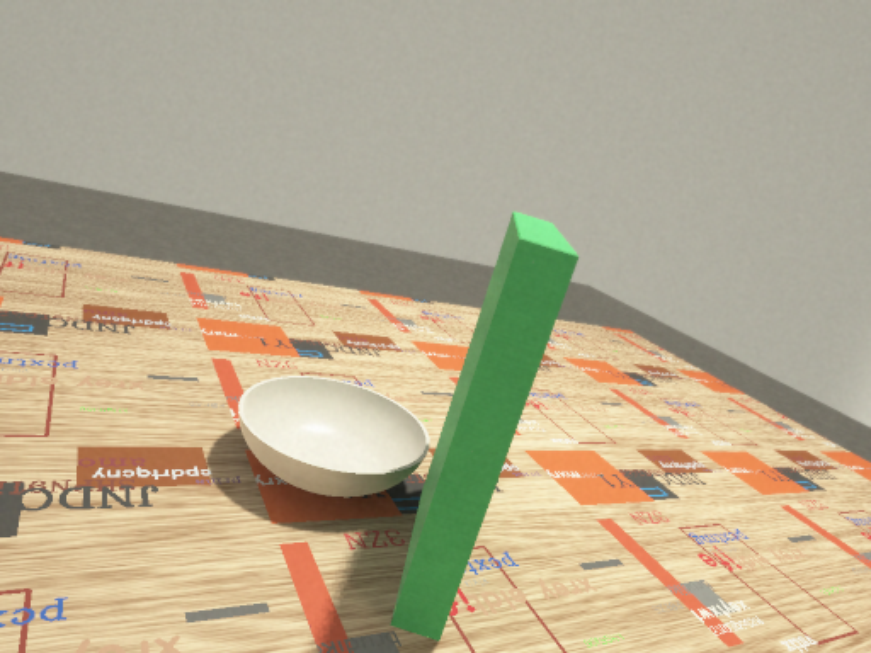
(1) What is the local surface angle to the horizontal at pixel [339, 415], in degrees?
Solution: 47
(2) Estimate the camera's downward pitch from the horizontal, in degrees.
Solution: 16
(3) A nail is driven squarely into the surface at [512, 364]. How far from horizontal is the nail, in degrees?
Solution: 0
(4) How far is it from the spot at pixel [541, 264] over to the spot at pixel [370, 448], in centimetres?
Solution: 28.2
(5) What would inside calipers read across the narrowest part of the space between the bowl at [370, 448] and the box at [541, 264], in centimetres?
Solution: 0.5
